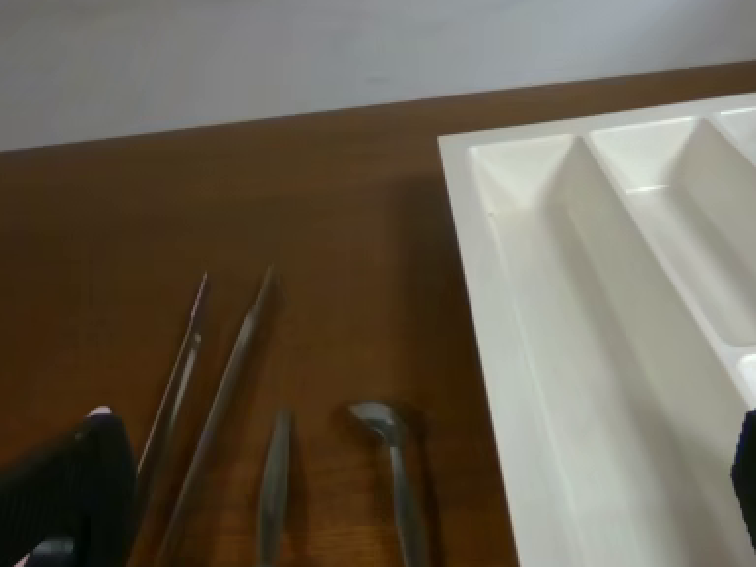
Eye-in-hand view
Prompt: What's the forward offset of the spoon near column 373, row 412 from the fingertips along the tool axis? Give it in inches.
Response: About 6.3 inches, forward only.

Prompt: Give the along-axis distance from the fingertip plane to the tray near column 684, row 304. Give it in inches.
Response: Approximately 6.4 inches.

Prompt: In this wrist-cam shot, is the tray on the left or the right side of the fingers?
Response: right

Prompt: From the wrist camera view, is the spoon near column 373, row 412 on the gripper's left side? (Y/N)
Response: Y

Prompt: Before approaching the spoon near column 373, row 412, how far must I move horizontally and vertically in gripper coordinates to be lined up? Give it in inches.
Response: Move 1.2 inches left and 5.6 inches down.

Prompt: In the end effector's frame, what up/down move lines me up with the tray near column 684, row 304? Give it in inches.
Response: Move the gripper 3.2 inches down.

